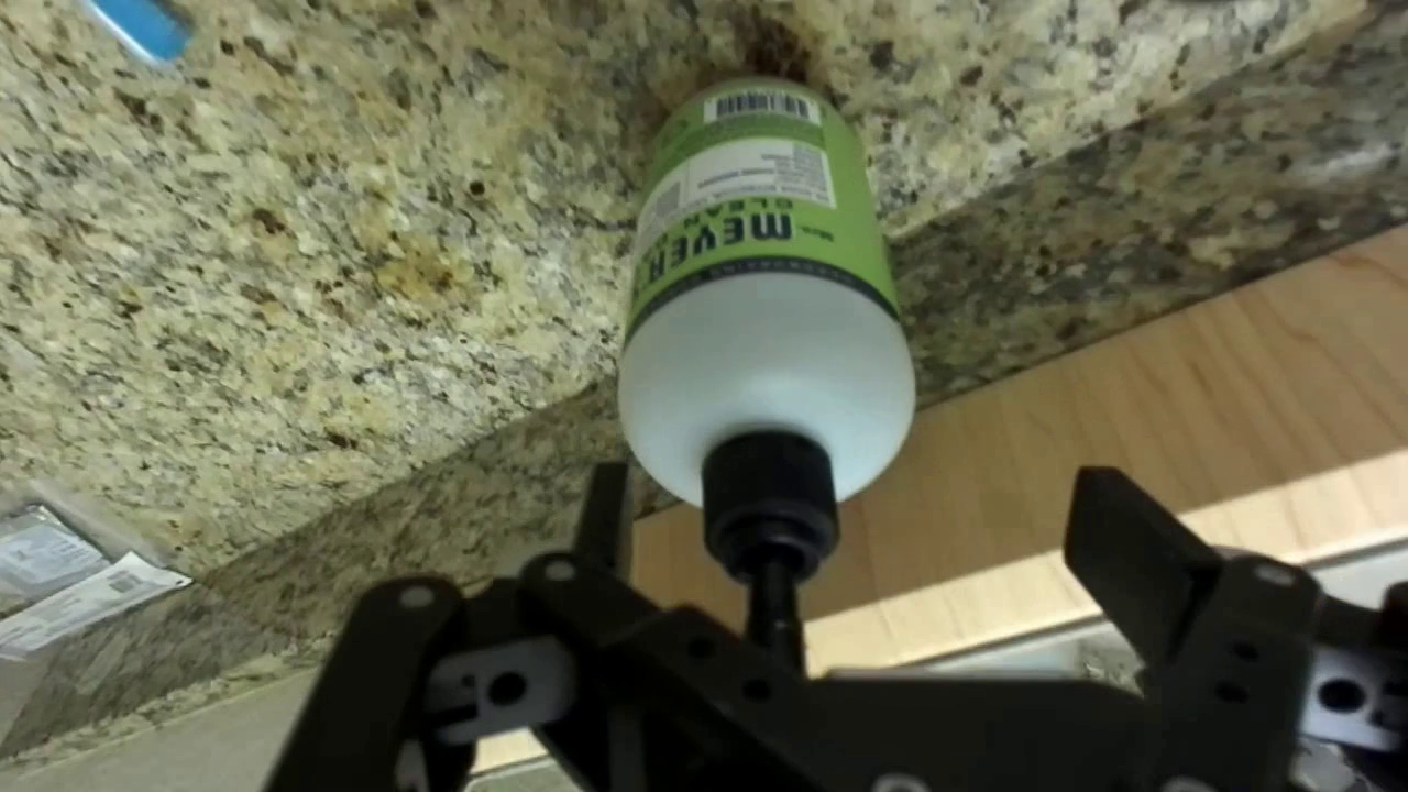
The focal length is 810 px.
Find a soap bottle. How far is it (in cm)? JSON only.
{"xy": [766, 329], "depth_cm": 15.8}
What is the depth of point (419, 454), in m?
0.367
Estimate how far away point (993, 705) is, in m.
0.091
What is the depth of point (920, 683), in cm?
9.6
